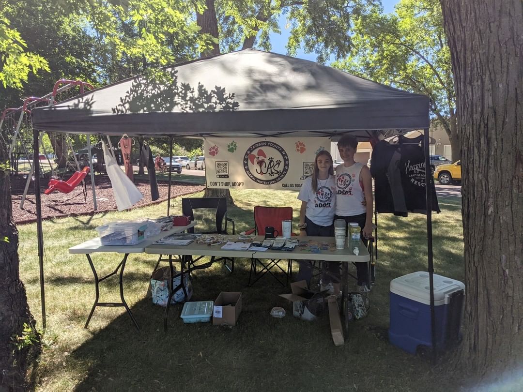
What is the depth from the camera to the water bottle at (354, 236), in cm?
286.1
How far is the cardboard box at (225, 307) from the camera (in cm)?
314.5
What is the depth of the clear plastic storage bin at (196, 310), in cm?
325.2
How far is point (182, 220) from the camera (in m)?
3.99
